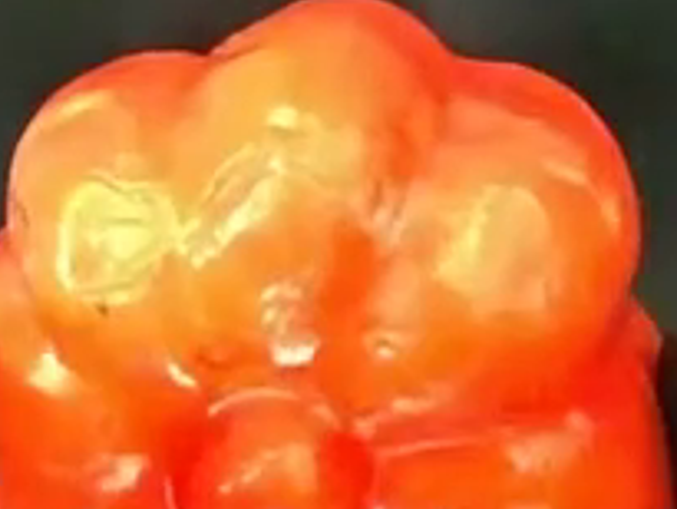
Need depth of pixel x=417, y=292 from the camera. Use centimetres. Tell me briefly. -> Roughly 9.6 cm from the viewpoint.
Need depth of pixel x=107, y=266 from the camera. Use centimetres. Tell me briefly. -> Roughly 9.6 cm from the viewpoint.
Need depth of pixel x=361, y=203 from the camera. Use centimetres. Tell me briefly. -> Roughly 9.4 cm from the viewpoint.
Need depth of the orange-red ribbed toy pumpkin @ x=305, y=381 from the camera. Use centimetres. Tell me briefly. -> Roughly 9.9 cm from the viewpoint.
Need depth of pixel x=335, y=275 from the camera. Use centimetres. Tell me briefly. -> Roughly 9.4 cm from the viewpoint.
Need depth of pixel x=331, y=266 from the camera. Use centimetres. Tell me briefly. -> Roughly 9.4 cm from the viewpoint.
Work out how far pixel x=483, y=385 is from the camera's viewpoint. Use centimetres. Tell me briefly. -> It's about 9.8 cm away.
